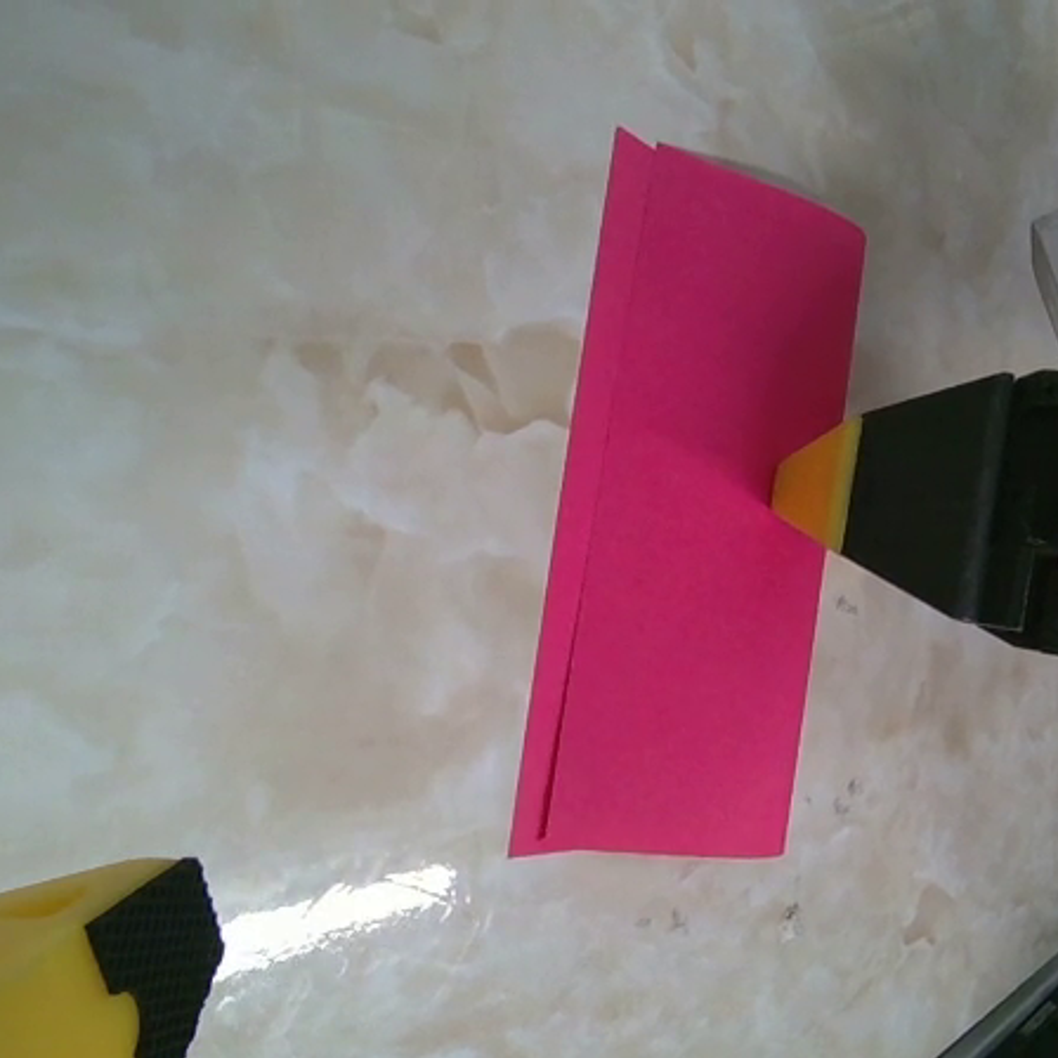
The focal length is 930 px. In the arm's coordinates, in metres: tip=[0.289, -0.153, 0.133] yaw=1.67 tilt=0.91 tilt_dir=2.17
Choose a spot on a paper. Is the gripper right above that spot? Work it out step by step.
Paper: pixel (662, 742)
Spot straight below the gripper: (186, 726)
Offset right in the image ~ 0.131 m
Offset up in the image ~ -0.026 m
Image right, in the arm's axes = (cos(yaw), sin(yaw)) = (cos(1.67), sin(1.67)) = (-0.099, 0.995)
Image up, in the arm's axes = (-sin(yaw), cos(yaw)) = (-0.995, -0.099)
Move = offset right * image right + offset up * image up = 0.131 * (-0.099, 0.995) + (-0.026) * (-0.995, -0.099) = (0.013, 0.133) m
Target = tip + move = (0.289, -0.153) + (0.013, 0.133) = (0.302, -0.020) m
Length of the move = sqrt(0.013**2 + 0.133**2) = 0.134 m
Lined up (within 0.02 m)? 0.134 >= 0.02, so no
